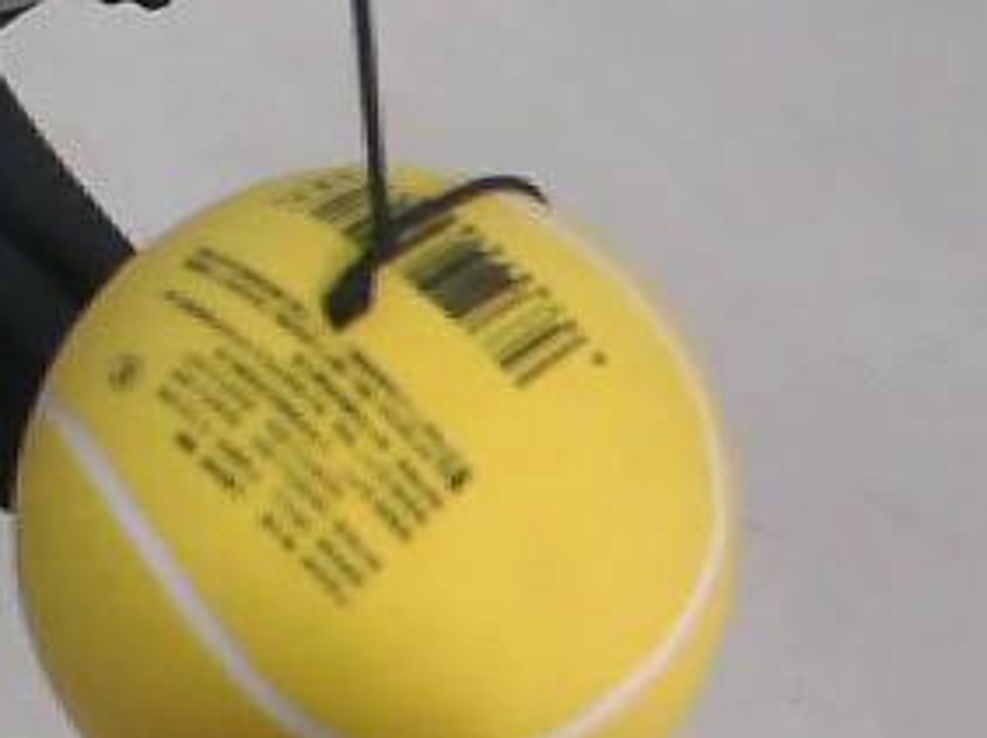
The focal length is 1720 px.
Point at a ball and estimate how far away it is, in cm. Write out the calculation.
Pixel: (393, 540)
Endpoints: (20, 474), (733, 578)
Apparent span = sqrt((733 - 20)**2 + (578 - 474)**2) = 721 px
Actual span ~ 5.2 cm
Distance from the camera = focal length * actual span / apparent span = 1720 * 5.2 / 721 = 12.4 cm
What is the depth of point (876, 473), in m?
0.379
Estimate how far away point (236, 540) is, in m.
0.116
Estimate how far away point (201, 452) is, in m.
0.119
